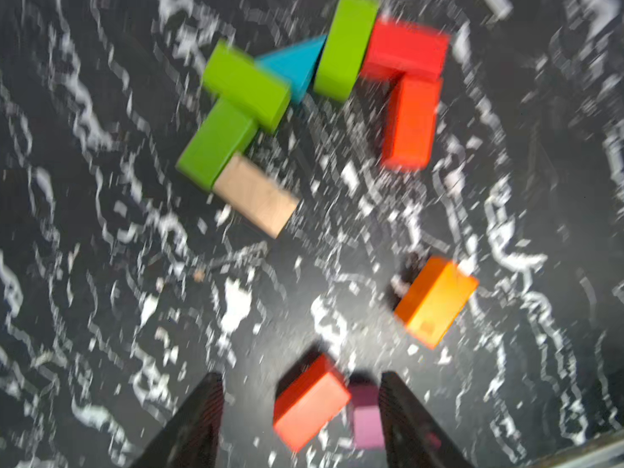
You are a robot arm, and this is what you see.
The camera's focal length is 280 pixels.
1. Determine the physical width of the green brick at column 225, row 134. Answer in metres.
My estimate is 0.030 m.
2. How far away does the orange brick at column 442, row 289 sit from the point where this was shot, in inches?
Maybe 8.5 in.
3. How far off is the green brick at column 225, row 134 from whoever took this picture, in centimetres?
20.8 cm from the camera.
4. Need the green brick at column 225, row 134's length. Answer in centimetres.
Approximately 5.9 cm.
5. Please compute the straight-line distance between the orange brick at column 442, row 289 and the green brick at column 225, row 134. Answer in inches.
Best guess: 7.7 in.
